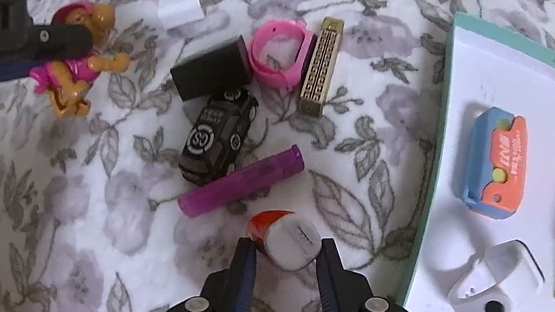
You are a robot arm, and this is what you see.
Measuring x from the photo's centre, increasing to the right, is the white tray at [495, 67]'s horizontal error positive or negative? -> positive
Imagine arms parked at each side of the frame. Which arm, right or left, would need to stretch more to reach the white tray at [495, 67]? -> left
